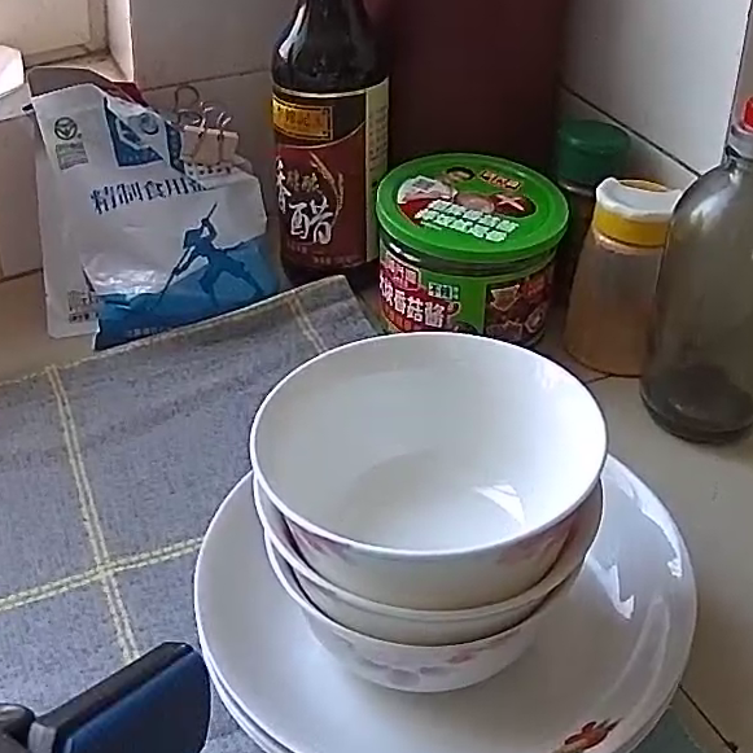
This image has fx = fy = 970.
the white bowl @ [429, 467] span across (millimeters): 106
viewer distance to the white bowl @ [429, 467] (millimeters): 329
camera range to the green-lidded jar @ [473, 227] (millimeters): 489
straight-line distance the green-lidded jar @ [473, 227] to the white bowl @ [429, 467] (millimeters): 199
